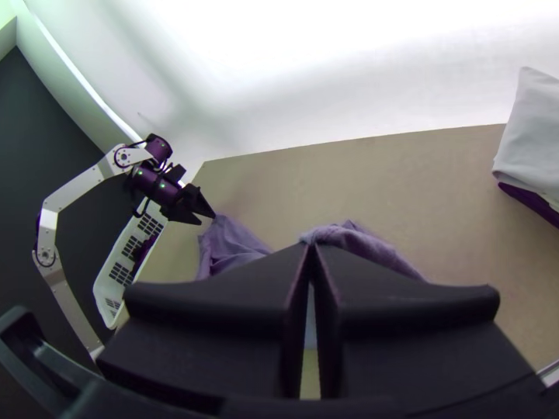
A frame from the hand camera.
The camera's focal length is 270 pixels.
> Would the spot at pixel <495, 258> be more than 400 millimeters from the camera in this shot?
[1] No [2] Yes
1
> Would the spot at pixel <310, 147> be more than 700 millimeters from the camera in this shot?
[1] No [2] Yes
1
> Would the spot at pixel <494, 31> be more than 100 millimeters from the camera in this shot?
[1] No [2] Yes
2
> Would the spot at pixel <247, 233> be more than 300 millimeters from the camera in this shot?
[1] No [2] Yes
2
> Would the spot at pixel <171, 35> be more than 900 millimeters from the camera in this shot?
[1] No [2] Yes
1
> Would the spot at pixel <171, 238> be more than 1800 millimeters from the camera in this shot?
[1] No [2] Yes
1
